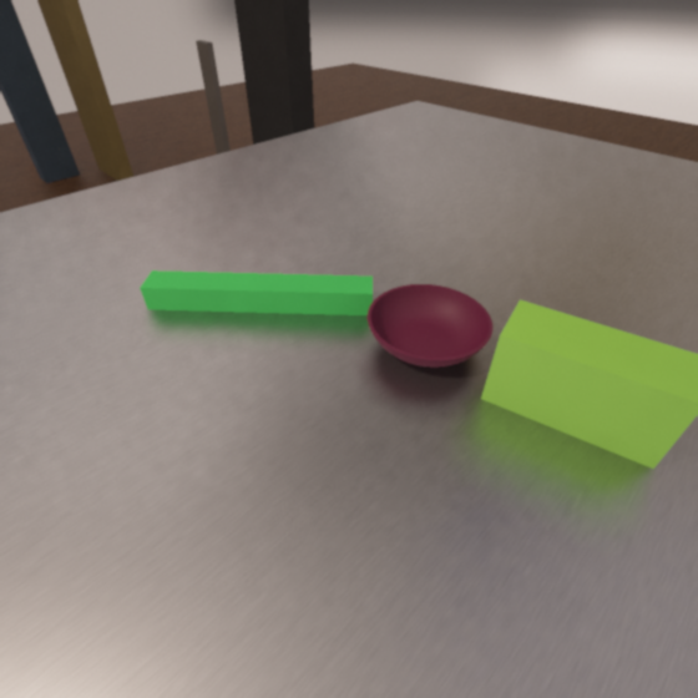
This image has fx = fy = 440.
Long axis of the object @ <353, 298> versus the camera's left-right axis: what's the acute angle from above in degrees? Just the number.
2

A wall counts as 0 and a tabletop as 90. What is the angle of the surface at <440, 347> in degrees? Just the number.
90

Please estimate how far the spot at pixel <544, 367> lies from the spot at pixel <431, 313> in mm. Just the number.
134

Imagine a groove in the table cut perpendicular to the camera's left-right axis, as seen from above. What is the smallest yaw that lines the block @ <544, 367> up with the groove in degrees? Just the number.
59

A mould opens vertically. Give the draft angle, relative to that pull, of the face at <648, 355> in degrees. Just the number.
90

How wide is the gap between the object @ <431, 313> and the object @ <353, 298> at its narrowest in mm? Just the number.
9

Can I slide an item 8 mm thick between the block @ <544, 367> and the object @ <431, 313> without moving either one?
Yes

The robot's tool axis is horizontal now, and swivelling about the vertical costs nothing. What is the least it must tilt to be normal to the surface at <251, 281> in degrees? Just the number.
90

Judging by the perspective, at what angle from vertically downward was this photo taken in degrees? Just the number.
49

